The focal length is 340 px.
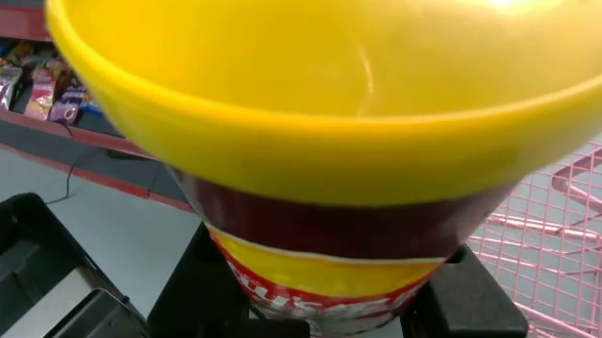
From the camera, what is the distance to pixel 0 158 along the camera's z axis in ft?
5.328

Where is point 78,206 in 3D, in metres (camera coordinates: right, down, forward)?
(-0.946, 0.159, 1.386)

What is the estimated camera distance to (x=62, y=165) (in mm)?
1425

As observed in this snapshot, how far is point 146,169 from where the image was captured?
128.3 centimetres

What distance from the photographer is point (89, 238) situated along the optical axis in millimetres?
1312

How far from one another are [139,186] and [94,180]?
28.8 cm

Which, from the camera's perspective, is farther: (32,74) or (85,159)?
(85,159)

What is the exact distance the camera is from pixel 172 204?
1227mm

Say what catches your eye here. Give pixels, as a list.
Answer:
- lid (321,81)

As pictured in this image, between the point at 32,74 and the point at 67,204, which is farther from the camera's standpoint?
the point at 67,204

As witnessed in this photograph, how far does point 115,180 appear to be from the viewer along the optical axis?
1.313m

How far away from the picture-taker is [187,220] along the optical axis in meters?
1.215

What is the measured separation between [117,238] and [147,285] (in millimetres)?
248

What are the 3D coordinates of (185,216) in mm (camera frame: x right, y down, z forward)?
(-429, 177, 1226)

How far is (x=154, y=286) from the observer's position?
1156 millimetres

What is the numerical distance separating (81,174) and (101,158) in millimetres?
137

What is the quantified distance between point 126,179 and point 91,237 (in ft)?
0.917
